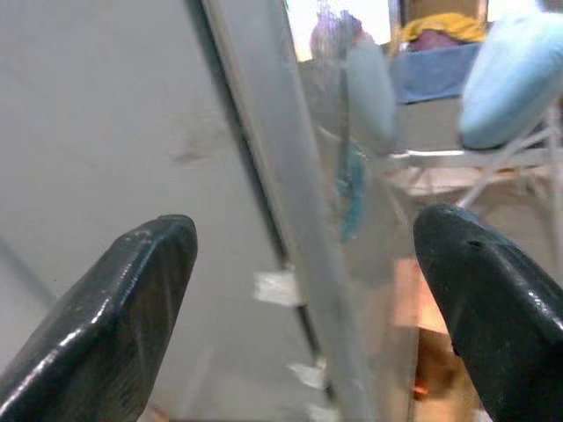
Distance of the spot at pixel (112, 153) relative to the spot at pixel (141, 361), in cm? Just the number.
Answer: 24.8
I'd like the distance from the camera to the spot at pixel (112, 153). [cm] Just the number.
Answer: 27.9
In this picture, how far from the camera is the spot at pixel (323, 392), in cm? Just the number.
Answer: 38.2
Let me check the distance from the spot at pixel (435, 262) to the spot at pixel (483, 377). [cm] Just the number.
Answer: 2.7
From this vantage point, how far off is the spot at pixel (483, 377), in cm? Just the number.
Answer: 7.1
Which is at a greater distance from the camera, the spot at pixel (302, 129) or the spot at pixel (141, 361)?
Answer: spot at pixel (302, 129)
